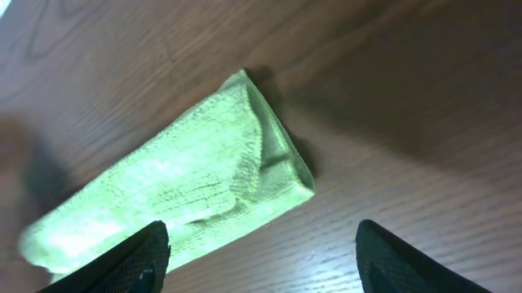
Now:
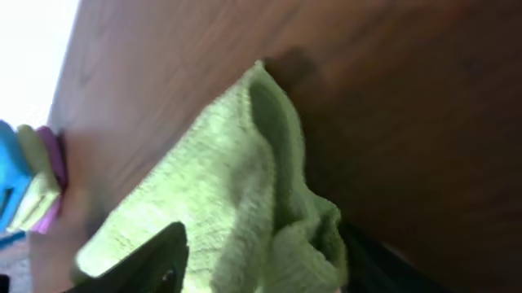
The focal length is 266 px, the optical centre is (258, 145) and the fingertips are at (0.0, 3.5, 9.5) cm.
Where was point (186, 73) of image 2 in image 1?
[173, 66]
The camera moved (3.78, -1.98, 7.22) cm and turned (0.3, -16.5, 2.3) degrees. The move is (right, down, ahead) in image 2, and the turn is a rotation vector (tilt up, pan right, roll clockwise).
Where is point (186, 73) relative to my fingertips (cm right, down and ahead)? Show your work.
Match in image 1: (173, 66)
Lens distortion: small
With the camera's turn undone = (173, 66) rotated by (-0.3, 16.5, -2.3) degrees = (250, 73)
Disparity in x = 250 - 186 = 64 px
Pixels from centre = 250 - 258 = -8 px
Depth = (focal length · move right - pixels from centre · move ahead) / disparity = (266 · 3.78 - (-8) · 7.22) / 64 = (1005.48 - (-57.76)) / 64 = 1063.24 / 64 = 16.6 cm
Right of the camera = (x - centre x) · depth / focal length = (186 - 258) · 16.6 / 266 = -4.5 cm
Down from the camera = (y - centre y) · depth / focal length = (73 - 145) · 16.6 / 266 = -4.5 cm
From the fingertips = (right, down, depth) - fingertips = (-4.5, -4.5, 16.6) - (0.0, 3.5, 9.5) = (-4.5, -8.0, 7.1) cm
If I closed now, would that point be between the fingertips? no
